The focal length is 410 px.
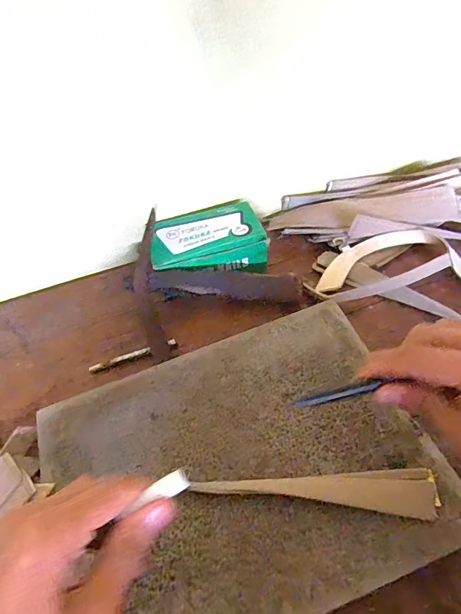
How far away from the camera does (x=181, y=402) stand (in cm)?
35.1

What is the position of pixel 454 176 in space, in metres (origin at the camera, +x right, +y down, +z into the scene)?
(0.256, -0.149, 0.466)

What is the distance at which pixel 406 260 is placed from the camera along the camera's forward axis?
1.456ft

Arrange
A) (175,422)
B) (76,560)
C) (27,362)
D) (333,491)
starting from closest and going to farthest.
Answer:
(76,560) < (333,491) < (175,422) < (27,362)

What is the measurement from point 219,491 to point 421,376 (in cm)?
17.3

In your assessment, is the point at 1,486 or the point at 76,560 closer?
the point at 76,560

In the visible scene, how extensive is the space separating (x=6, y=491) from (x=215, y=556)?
0.166 metres

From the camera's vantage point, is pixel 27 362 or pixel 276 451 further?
pixel 27 362

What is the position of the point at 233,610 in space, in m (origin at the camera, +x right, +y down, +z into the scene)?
(0.002, 0.195, 0.260)

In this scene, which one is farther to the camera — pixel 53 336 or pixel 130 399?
pixel 53 336

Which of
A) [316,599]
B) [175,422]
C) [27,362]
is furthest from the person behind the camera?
[27,362]

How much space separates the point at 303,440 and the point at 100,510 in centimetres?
17.7

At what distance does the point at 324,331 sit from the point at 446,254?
15.6 centimetres

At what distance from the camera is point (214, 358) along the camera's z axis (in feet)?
1.215

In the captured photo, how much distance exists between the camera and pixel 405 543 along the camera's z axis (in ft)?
0.912

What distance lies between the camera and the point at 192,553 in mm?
282

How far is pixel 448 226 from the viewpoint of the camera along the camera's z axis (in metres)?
0.470

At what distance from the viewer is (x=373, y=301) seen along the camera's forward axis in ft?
1.362

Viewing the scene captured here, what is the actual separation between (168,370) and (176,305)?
67 millimetres

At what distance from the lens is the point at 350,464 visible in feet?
1.028

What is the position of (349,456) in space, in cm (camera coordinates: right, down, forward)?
(9.3, 11.6, 31.7)

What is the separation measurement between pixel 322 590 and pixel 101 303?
0.327m

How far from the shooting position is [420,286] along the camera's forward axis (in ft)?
1.394
